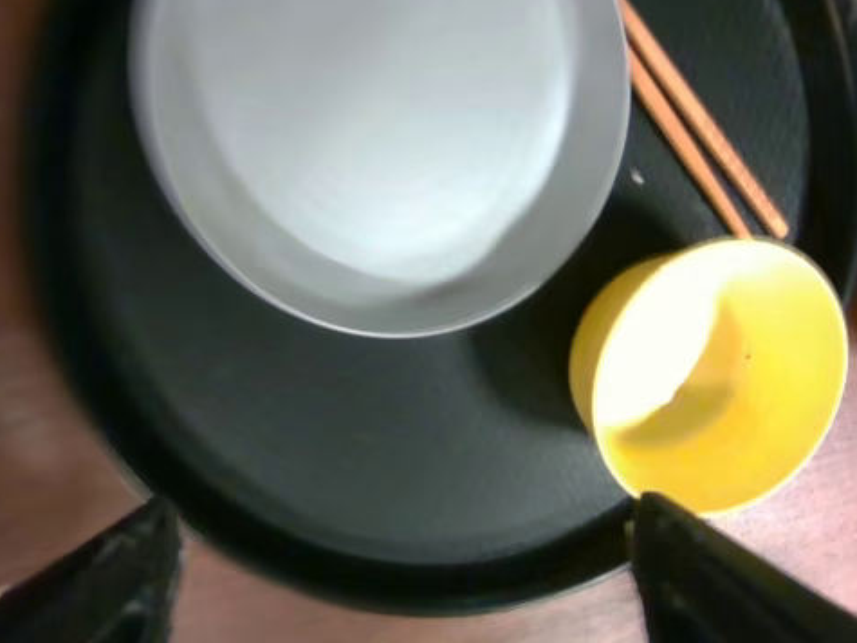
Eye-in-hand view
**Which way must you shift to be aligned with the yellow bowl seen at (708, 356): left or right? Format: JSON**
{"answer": "right"}

